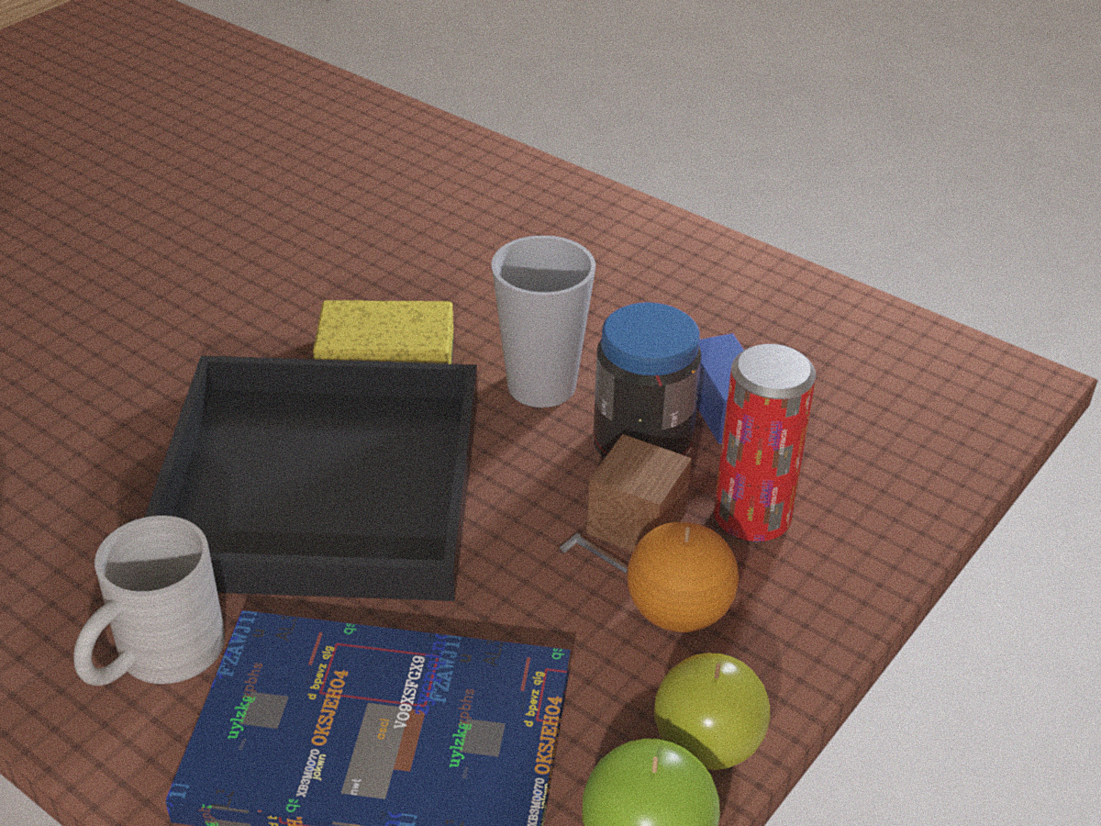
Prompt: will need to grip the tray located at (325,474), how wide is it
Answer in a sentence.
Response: Side to side, the width of the tray located at (325,474) is about 208 mm.

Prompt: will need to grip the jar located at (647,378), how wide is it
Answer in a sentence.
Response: Side to side, the width of the jar located at (647,378) is about 71 mm.

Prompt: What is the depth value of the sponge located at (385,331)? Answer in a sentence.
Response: The depth of the sponge located at (385,331) is 1102 mm.

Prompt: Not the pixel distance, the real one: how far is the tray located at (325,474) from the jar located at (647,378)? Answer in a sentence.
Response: A straight line from the tray located at (325,474) to the jar located at (647,378) would be 238 mm long.

